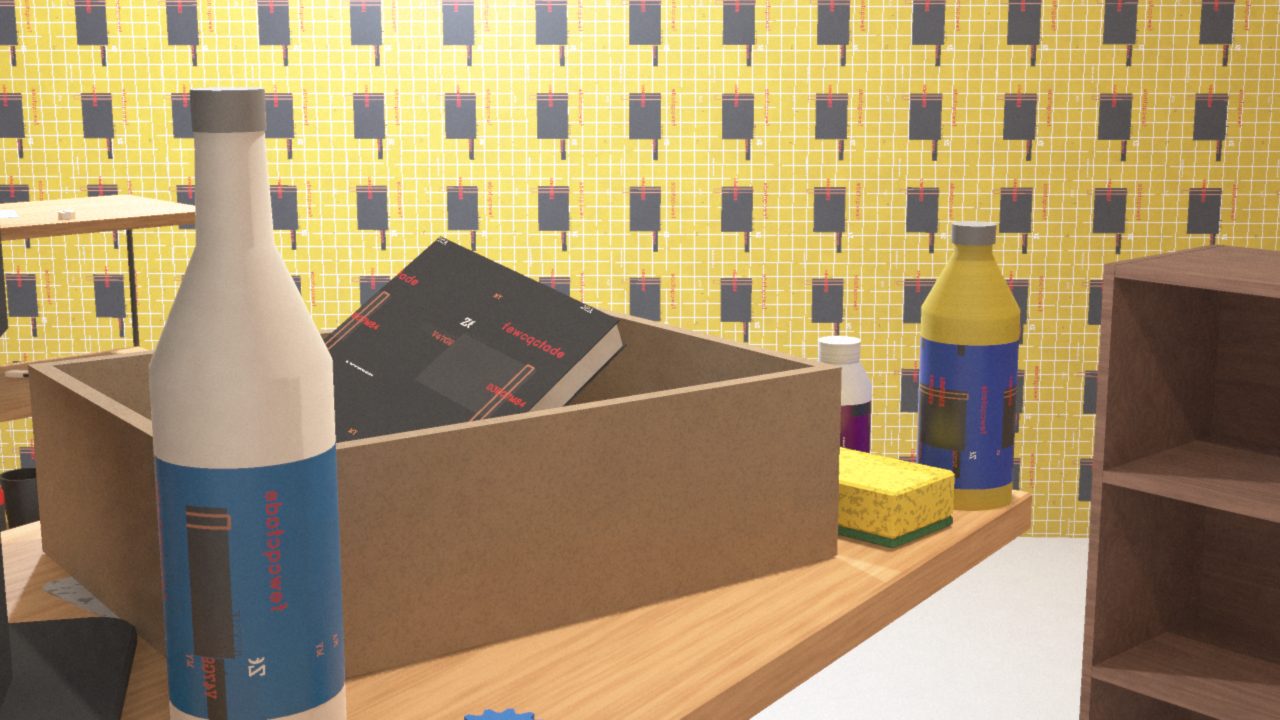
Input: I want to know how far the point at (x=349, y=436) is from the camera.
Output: The camera is separated from the point at (x=349, y=436) by 0.99 m.
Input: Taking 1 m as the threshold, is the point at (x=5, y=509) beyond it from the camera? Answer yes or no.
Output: Yes
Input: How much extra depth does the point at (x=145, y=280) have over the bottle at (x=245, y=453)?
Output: The depth of the point at (x=145, y=280) exceeds that of the bottle at (x=245, y=453) by 3.25 m.
